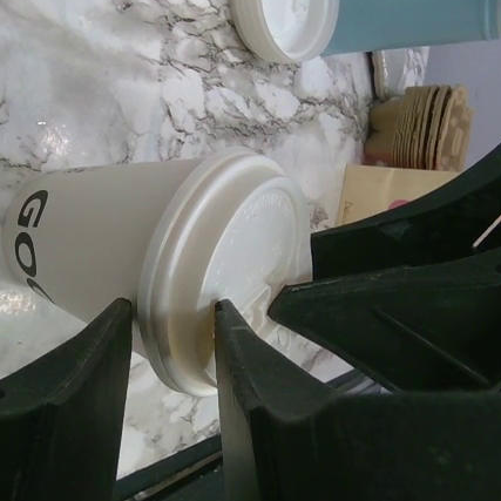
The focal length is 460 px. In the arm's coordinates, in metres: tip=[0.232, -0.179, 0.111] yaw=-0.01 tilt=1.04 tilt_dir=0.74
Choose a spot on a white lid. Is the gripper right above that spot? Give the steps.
White lid: pixel (285, 5)
Going straight down, the gripper lands at: (74, 280)
Offset right in the picture ≈ 0.217 m
Offset up in the picture ≈ 0.144 m
Picture right, in the arm's axes = (cos(yaw), sin(yaw)) = (cos(-0.01), sin(-0.01)) = (1.000, -0.010)
Picture up, in the arm's axes = (-sin(yaw), cos(yaw)) = (0.010, 1.000)
Move = offset right × picture right + offset up × picture up = 0.217 × (1.000, -0.010) + 0.144 × (0.010, 1.000) = (0.218, 0.142) m
Target = tip + move = (0.232, -0.179) + (0.218, 0.142) = (0.450, -0.037) m
Distance to move = √(0.218² + 0.142²) = 0.260 m
Lined up (within 0.02 m)? 0.260 ≥ 0.02, so no
